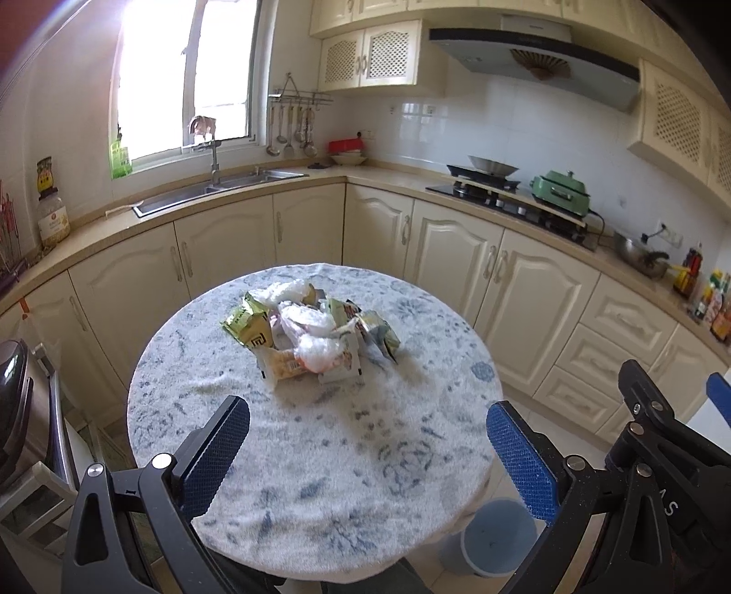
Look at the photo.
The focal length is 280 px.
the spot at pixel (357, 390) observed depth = 35.2cm
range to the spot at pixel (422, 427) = 31.2cm
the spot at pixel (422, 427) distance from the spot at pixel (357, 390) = 9.3cm
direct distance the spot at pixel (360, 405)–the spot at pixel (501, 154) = 145.9cm
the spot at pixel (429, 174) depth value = 149.2cm
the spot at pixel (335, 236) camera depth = 137.4cm
